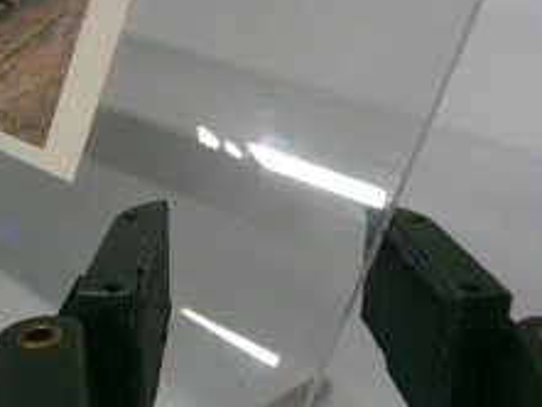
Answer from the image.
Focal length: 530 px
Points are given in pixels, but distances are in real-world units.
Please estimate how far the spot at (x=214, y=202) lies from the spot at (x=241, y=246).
24 millimeters
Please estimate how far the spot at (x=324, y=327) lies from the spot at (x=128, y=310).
104 millimeters
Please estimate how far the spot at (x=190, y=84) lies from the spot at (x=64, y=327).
198 millimeters
